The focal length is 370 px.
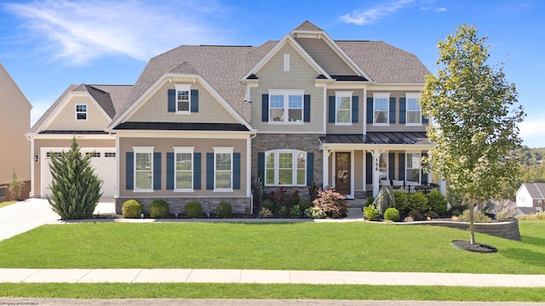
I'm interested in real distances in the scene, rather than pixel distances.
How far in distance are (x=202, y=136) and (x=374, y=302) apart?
12605 mm

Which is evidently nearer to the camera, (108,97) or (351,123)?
(351,123)

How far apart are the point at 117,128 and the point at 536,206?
3412 inches

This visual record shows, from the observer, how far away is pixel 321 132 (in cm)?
2100

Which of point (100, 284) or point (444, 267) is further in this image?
point (444, 267)

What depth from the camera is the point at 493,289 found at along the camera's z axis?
905 centimetres

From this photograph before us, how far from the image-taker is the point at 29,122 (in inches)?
1305

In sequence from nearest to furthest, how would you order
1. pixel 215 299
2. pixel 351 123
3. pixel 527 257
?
pixel 215 299, pixel 527 257, pixel 351 123

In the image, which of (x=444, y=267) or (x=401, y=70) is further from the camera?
(x=401, y=70)

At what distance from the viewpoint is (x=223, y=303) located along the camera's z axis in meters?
7.91

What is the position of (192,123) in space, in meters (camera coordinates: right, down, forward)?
(-4.08, -1.49, 18.95)

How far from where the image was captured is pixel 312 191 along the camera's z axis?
20266mm

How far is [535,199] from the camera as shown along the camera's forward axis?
7825cm

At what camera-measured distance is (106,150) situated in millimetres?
24062

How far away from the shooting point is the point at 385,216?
55.5 ft

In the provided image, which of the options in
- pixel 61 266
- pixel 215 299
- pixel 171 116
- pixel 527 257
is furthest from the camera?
pixel 171 116

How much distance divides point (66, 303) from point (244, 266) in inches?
173

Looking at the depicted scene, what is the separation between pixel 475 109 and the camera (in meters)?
12.2

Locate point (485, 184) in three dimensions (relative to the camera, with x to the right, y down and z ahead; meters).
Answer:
(6.93, 1.04, 12.13)

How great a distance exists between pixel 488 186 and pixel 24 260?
14399mm

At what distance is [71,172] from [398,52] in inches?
860

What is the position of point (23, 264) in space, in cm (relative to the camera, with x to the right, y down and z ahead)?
(-694, 312, 1041)

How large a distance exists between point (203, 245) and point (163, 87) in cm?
942
